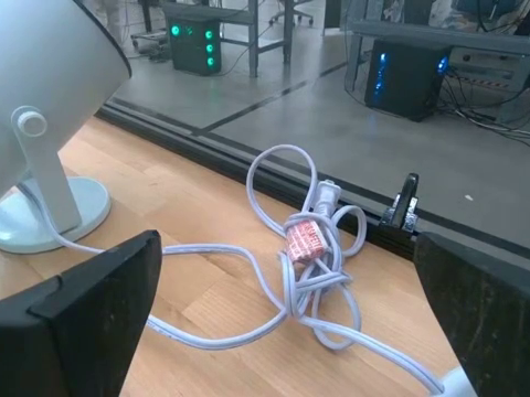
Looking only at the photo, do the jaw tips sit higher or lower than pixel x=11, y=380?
higher
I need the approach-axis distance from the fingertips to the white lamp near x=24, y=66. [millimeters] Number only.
158
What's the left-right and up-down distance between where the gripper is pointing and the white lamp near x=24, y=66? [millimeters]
left by 165, up by 56
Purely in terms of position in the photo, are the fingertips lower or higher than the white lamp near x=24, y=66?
lower
